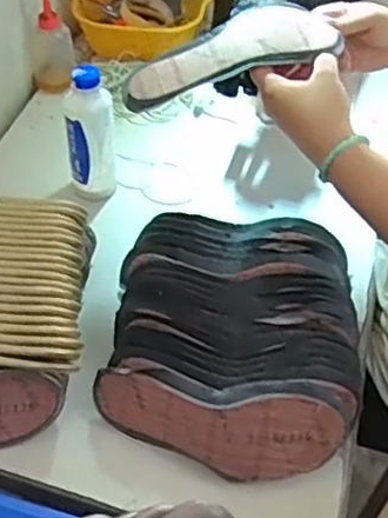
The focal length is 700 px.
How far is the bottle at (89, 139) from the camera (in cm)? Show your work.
Endpoints: (87, 63), (92, 198)
Physical span ≈ 16.2 cm
Span in the image = √((92 − 87)² + (198 − 63)²) = 135 px
Depth = focal length × physical span ÷ span in the image = 700 × 16.2 ÷ 135 = 84.0 cm
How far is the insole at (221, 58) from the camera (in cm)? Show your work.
Endpoints: (123, 90), (337, 29)
Physical span ≈ 22.4 cm
Span in the image = √((337 − 123)² + (90 − 29)²) = 223 px
Depth = focal length × physical span ÷ span in the image = 700 × 22.4 ÷ 223 = 70.3 cm
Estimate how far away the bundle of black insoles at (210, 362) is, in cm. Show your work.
Endpoints: (94, 381), (362, 379)
Physical span ≈ 26.8 cm
Span in the image = √((362 − 94)² + (381 − 379)²) = 268 px
Depth = focal length × physical span ÷ span in the image = 700 × 26.8 ÷ 268 = 70.0 cm
